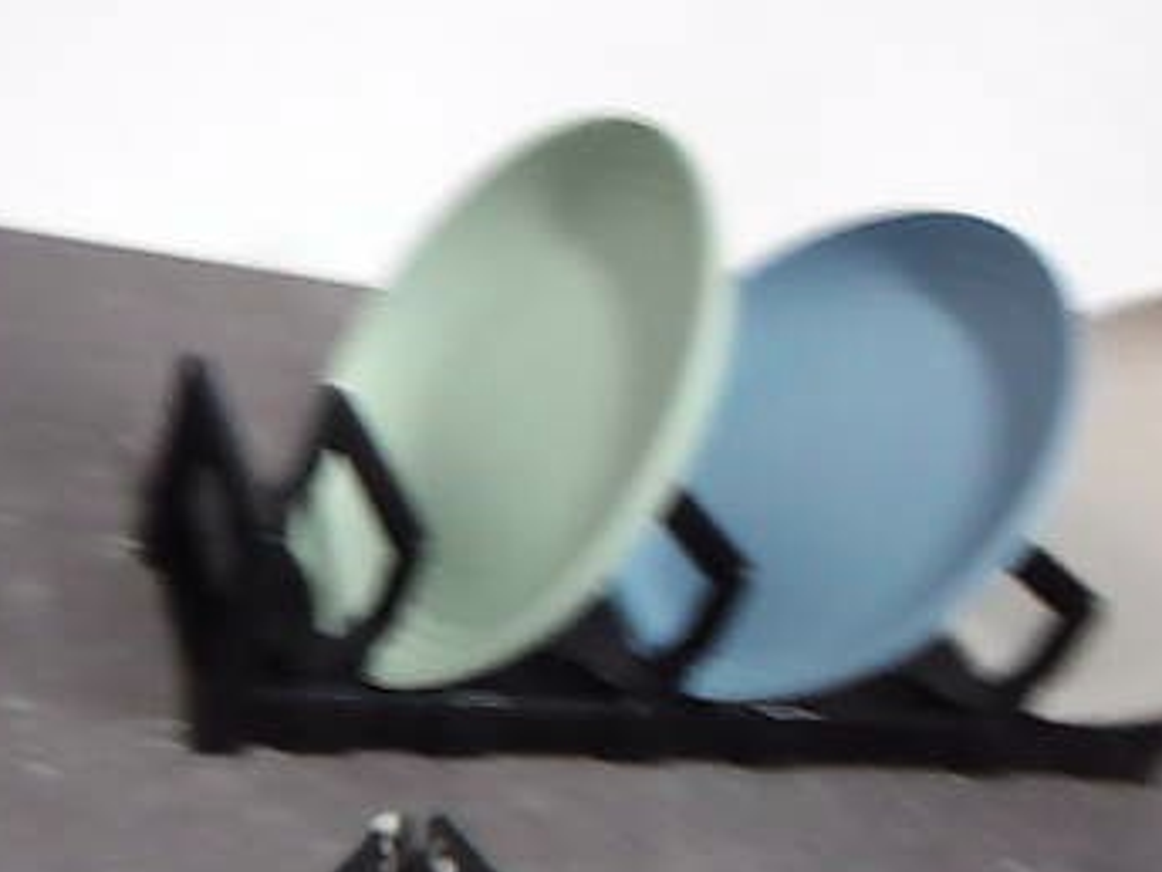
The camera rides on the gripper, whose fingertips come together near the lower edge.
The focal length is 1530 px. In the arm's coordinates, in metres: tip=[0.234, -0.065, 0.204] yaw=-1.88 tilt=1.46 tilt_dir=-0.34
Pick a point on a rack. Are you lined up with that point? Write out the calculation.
Rack: pixel (660, 714)
Where the gripper would land if it went straight down: below the image
Error right in the image ≈ 0.137 m
Error up in the image ≈ 0.340 m
Image right, in the arm's axes = (cos(yaw), sin(yaw)) = (cos(-1.88), sin(-1.88)) = (-0.304, -0.953)
Image up, in the arm's axes = (-sin(yaw), cos(yaw)) = (0.953, -0.304)
Move = error right * image right + error up * image up = 0.137 * (-0.304, -0.953) + 0.340 * (0.953, -0.304) = (0.282, -0.234) m
Goal = tip + move = (0.234, -0.065) + (0.282, -0.234) = (0.516, -0.299) m
Length of the move = sqrt(0.282^2 + (-0.234)^2) = 0.366 m
Lined up (within 0.02 m)? 0.366 >= 0.02, so no
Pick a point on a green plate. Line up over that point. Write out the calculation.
Green plate: pixel (542, 386)
Where the gripper would land if it went straight down: below the image
Error right in the image ≈ 0.069 m
Error up in the image ≈ 0.385 m
Image right, in the arm's axes = (cos(yaw), sin(yaw)) = (cos(-1.88), sin(-1.88)) = (-0.304, -0.953)
Image up, in the arm's axes = (-sin(yaw), cos(yaw)) = (0.953, -0.304)
Move = error right * image right + error up * image up = 0.069 * (-0.304, -0.953) + 0.385 * (0.953, -0.304) = (0.346, -0.183) m
Goal = tip + move = (0.234, -0.065) + (0.346, -0.183) = (0.580, -0.248) m
Length of the move = sqrt(0.346^2 + (-0.183)^2) = 0.391 m
Lined up already (within 0.02 m)? 0.391 >= 0.02, so no
